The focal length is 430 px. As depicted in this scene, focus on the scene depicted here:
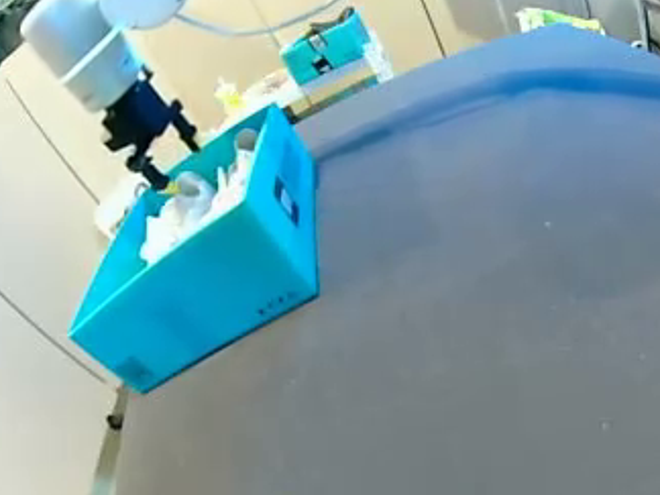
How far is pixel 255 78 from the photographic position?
2.408 meters

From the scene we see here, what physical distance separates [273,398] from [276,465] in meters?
0.072

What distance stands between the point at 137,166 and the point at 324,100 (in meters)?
1.607

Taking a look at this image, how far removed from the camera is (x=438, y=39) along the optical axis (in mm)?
2115

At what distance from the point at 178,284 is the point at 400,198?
280mm

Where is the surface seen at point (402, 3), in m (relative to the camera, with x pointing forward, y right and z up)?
(2.021, 0.273, 1.317)

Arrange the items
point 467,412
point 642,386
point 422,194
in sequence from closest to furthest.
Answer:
point 642,386, point 467,412, point 422,194

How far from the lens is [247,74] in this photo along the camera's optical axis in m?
2.394

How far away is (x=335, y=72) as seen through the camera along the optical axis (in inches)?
63.73

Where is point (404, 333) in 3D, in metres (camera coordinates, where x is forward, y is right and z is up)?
(0.367, 0.065, -0.075)

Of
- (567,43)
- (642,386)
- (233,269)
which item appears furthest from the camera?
(567,43)

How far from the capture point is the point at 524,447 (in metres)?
0.237

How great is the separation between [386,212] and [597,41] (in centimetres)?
61.4

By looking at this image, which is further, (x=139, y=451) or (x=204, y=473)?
(x=139, y=451)

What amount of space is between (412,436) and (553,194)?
28.5 cm

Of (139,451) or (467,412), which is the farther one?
(139,451)

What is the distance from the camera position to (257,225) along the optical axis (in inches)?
16.30

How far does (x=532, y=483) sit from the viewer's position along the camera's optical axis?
0.708 feet

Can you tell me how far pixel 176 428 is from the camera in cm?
44.6

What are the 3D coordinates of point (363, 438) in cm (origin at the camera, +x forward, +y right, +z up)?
(30.9, 2.2, -14.6)

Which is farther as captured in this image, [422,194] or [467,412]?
[422,194]

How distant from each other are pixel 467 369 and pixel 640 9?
2.167 meters

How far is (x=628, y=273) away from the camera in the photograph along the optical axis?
28.9 cm
